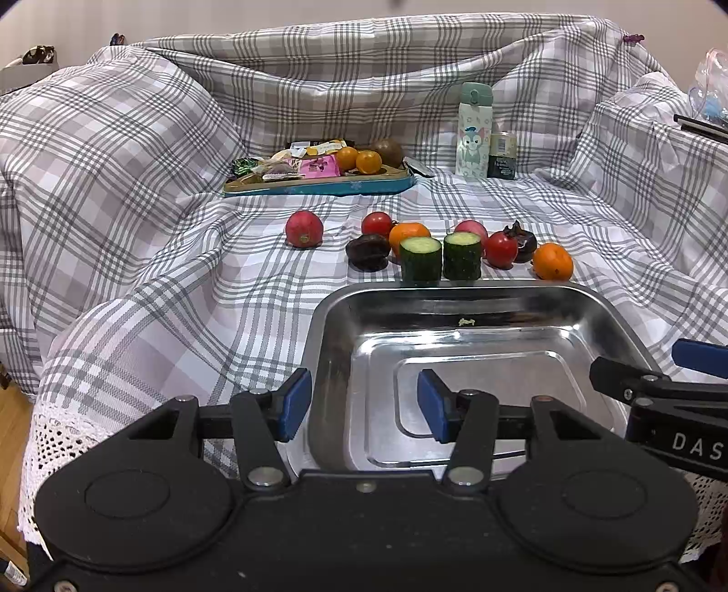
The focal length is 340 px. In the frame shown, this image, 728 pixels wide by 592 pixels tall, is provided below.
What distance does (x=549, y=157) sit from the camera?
57.8 cm

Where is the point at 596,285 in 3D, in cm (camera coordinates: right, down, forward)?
(23.4, -1.2, 29.0)

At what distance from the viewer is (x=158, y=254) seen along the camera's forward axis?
1.234 ft

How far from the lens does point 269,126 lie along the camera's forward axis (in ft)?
1.996

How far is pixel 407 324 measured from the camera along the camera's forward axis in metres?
0.277

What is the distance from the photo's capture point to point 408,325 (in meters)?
0.277

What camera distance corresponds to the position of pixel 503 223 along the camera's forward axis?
38.7 centimetres

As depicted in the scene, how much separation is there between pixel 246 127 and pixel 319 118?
0.503ft

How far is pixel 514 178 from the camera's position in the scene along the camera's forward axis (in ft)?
1.980

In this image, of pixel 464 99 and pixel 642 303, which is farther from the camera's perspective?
pixel 464 99

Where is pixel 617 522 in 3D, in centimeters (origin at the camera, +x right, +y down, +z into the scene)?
(4.4, 4.0, 3.7)

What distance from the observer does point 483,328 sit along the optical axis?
0.274 m

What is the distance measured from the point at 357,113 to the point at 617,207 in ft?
1.685

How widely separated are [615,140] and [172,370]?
67.0cm

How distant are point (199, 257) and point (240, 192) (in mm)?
253

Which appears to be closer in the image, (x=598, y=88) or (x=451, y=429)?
(x=451, y=429)

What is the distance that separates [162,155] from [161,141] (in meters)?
0.025

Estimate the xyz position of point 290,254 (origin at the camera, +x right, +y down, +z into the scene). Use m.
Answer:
(-0.080, -0.045, 0.342)

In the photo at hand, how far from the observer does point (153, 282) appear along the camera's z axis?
188mm

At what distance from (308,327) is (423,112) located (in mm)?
542

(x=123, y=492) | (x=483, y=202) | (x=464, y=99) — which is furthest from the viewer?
(x=464, y=99)

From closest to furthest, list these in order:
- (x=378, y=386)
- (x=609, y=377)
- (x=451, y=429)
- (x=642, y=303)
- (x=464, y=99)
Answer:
1. (x=451, y=429)
2. (x=609, y=377)
3. (x=378, y=386)
4. (x=642, y=303)
5. (x=464, y=99)

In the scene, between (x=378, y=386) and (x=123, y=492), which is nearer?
(x=123, y=492)
